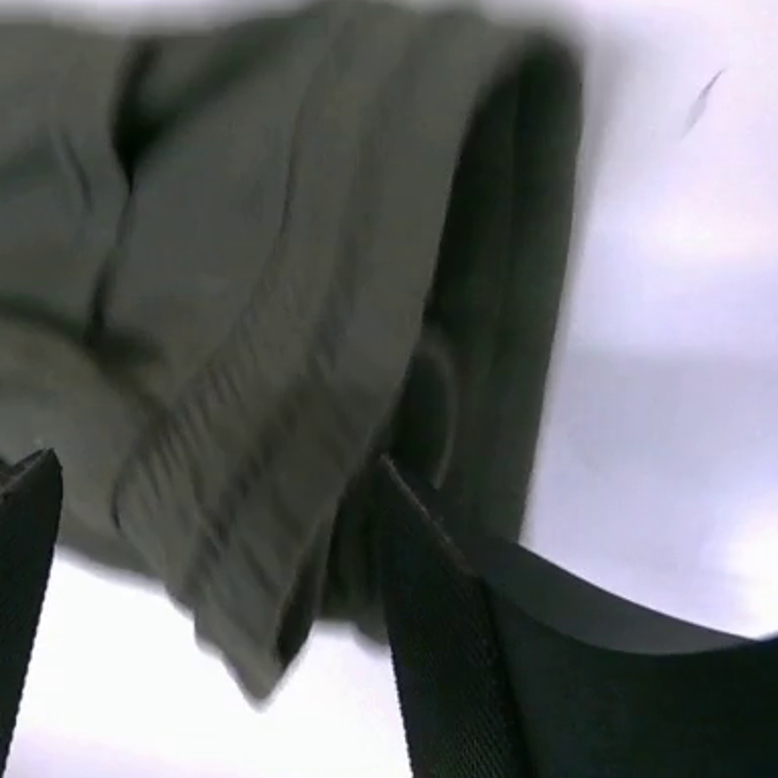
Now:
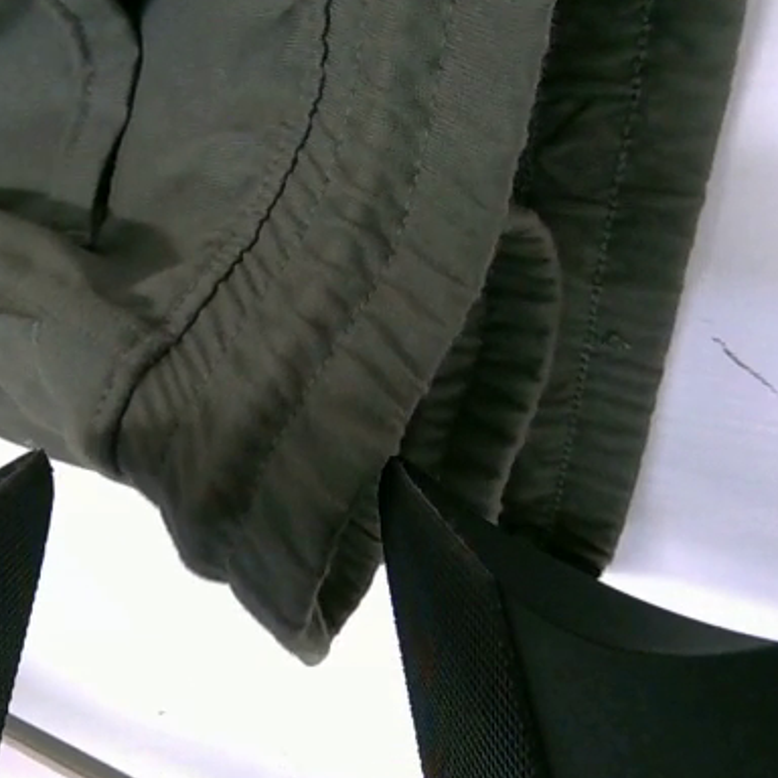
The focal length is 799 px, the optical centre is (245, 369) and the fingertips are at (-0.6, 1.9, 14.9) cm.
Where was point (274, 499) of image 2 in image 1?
[249, 539]
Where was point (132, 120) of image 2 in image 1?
[123, 251]
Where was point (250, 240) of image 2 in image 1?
[226, 342]
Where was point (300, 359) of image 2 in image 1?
[269, 434]
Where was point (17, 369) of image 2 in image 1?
[25, 439]
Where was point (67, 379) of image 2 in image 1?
[76, 447]
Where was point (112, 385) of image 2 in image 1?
[115, 452]
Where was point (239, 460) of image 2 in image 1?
[221, 511]
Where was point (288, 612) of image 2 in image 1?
[257, 629]
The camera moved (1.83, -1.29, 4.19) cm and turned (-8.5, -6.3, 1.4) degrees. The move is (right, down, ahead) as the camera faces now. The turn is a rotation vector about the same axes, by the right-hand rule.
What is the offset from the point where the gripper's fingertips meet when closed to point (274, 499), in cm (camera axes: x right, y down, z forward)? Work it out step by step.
Same point in image 1: (249, 539)
Lens distortion: small
Without the rotation = (249, 539) rotated by (8.5, 6.3, -1.4) degrees = (339, 417)
Shift in y = 417 - 499 = -82 px
Pixels from centre = 417 - 369 = 48 px
Depth = (focal length × move down - pixels from centre × move ahead) / shift = (799 × (-1.29) - 48 × 4.19) / (-82) = (-1030.71 - 201.12) / (-82) = -1231.83 / (-82) = 15.0 cm
Right of the camera = (x - centre x) × depth / focal length = (274 - 245) × 15.0 / 799 = 0.5 cm
Down from the camera = (y - centre y) × depth / focal length = (499 - 369) × 15.0 / 799 = 2.4 cm
Offset = (right, down, depth) - fingertips = (0.5, 2.4, 15.0) - (-0.6, 1.9, 14.9) = (1.1, 0.5, 0.1) cm
Between the fingers? yes
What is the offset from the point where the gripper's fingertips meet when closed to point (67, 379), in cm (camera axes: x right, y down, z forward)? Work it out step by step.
Same point in image 1: (76, 447)
Lens distortion: small
Without the rotation = (76, 447) rotated by (8.5, 6.3, -1.4) degrees = (167, 331)
Shift in x = 167 - 67 = 100 px
Pixels from centre = 167 - 245 = -78 px
Depth = (focal length × move right - pixels from centre × move ahead) / shift = (799 × 1.83 - (-78) × 4.19) / 100 = (1462.17 - (-326.82)) / 100 = 1788.99 / 100 = 17.9 cm
Right of the camera = (x - centre x) × depth / focal length = (67 - 245) × 17.9 / 799 = -4.0 cm
Down from the camera = (y - centre y) × depth / focal length = (379 - 369) × 17.9 / 799 = 0.2 cm
Offset = (right, down, depth) - fingertips = (-4.0, 0.2, 17.9) - (-0.6, 1.9, 14.9) = (-3.4, -1.7, 3.0) cm
Between the fingers? no
